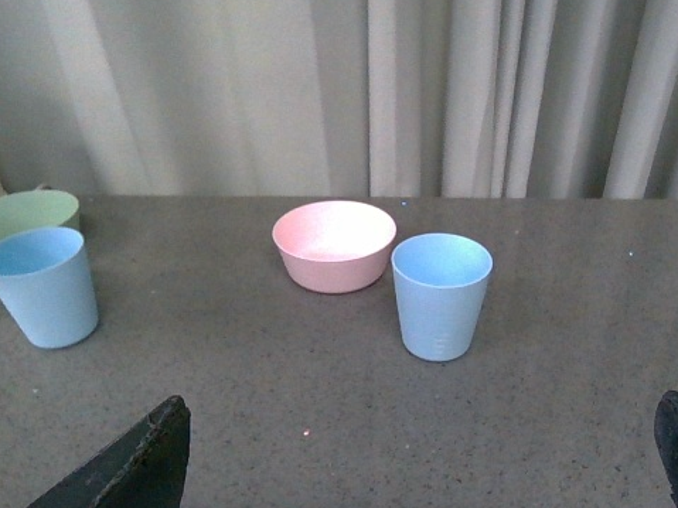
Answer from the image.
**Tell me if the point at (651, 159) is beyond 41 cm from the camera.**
yes

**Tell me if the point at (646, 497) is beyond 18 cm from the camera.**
yes

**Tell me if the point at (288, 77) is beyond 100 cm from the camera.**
no

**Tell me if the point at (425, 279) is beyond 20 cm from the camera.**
yes

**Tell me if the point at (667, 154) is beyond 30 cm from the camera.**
yes

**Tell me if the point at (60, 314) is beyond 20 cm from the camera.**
yes

